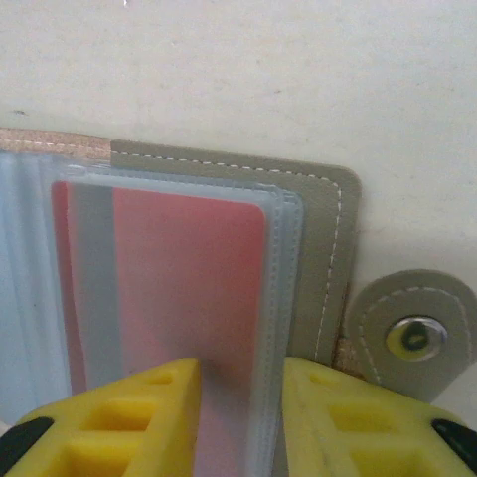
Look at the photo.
Would sliding the red credit card @ 189,278 leftward in the image start closing the horizontal gap to the metal snap stud @ 415,338?
A) yes
B) no
=> B
If the image is cropped to the columns between its left edge and the metal snap stud @ 415,338's center, is the red credit card @ 189,278's center inside the crop?
A) yes
B) no
=> A
